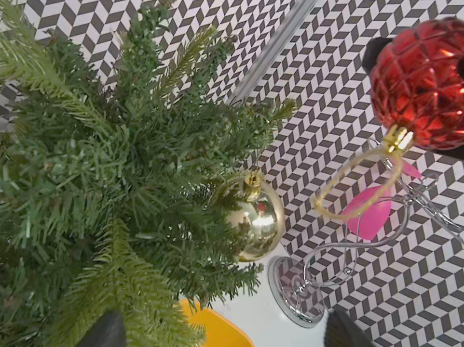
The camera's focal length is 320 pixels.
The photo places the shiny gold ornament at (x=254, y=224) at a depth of 21.5 cm.
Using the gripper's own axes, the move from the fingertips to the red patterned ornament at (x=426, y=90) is 9.4 cm to the right, 4.1 cm up and 6.3 cm forward.
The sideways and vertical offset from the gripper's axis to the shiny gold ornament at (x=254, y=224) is 3.8 cm to the right and 6.3 cm down.
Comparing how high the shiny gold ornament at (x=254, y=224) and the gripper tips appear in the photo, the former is higher.
